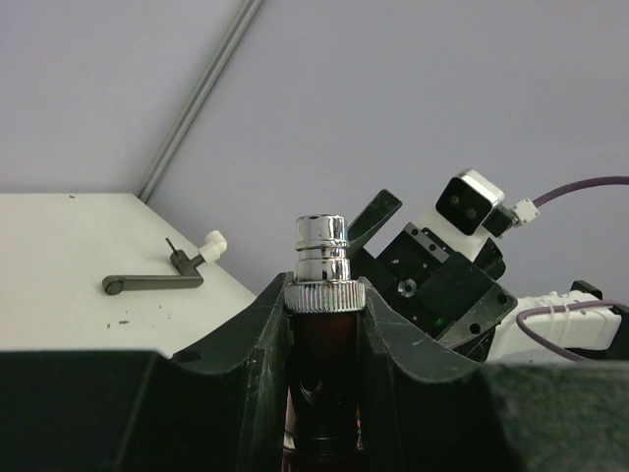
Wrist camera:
Depth of pixel (451, 106) from the viewer? Roughly is fine.
Answer:
30 inches
Depth of pixel (493, 349) from the viewer? Roughly is fine.
Answer:
17 inches
What distance is there between pixel (363, 314) and pixel (199, 151)? Roughly is fine.
Answer:
35 inches
In three-dimensional space, how far apart are pixel (478, 107) and pixel (451, 106)? Roughly is fine.
Answer:
2 inches
How far off is pixel (363, 314) from whoever took this picture? Roughly is fine.
Answer:
4 inches
